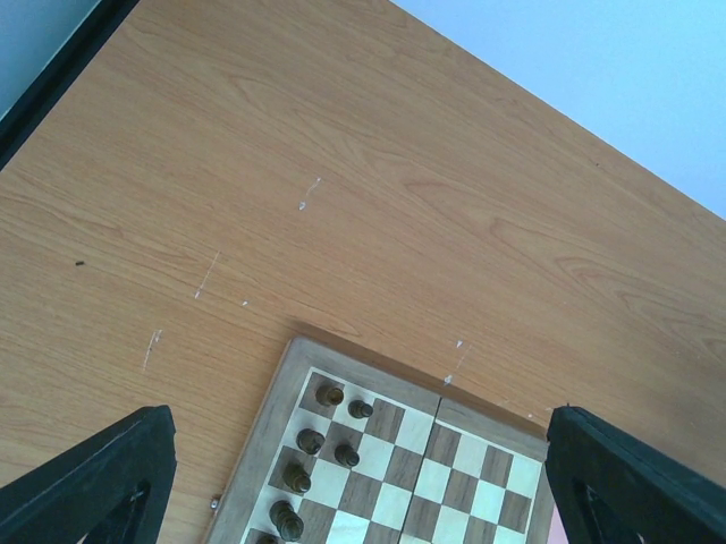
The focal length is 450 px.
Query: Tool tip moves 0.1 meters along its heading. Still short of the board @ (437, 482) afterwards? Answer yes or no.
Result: yes
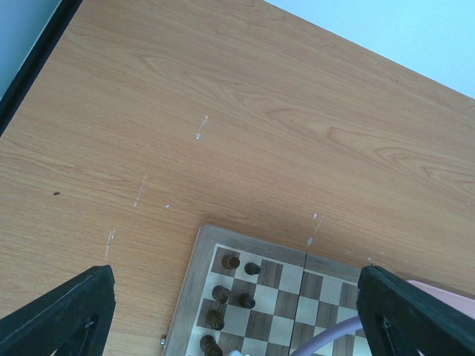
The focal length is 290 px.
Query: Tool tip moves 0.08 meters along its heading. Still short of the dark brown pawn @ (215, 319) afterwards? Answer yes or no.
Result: yes
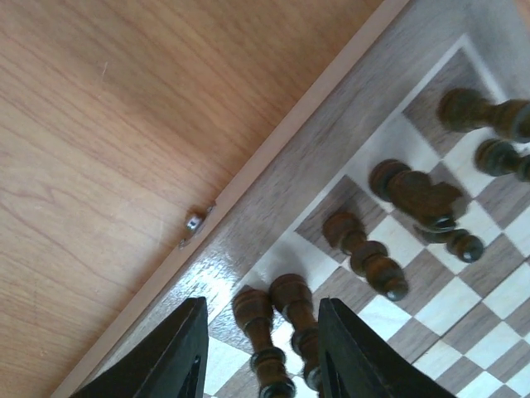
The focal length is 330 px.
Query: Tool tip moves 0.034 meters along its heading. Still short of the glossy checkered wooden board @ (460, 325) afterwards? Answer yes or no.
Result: yes
